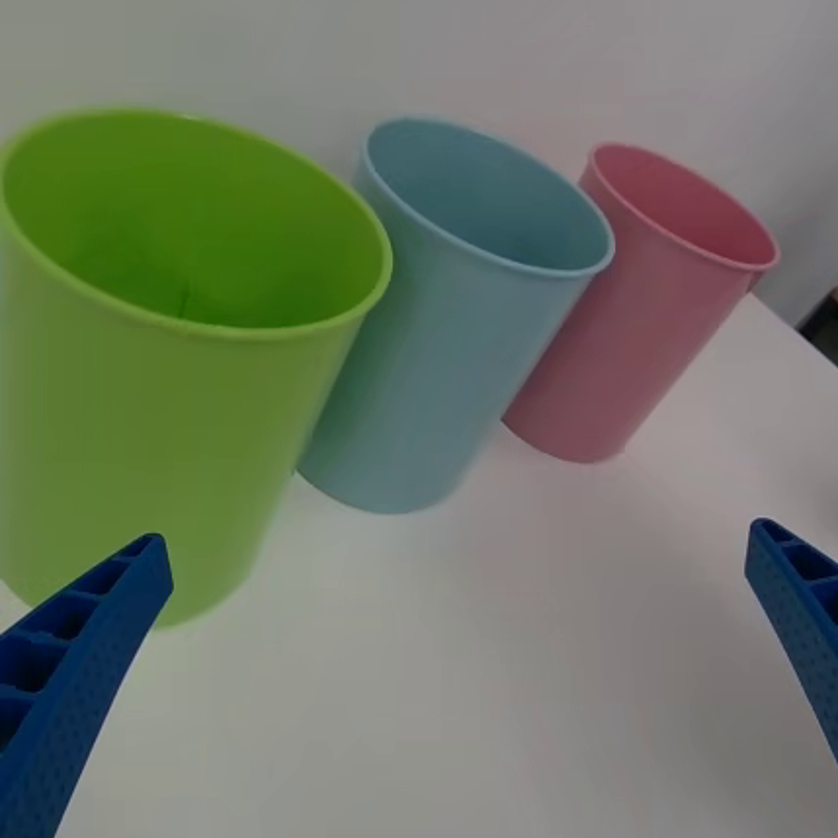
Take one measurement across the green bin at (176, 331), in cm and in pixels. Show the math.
Physical size ≈ 26.0 cm
Edge pixels: (195, 118), (195, 614)
Size in pixels = 614 - 118 = 496 px
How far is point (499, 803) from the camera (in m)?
0.396
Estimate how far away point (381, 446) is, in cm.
48.1
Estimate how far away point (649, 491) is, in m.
0.647
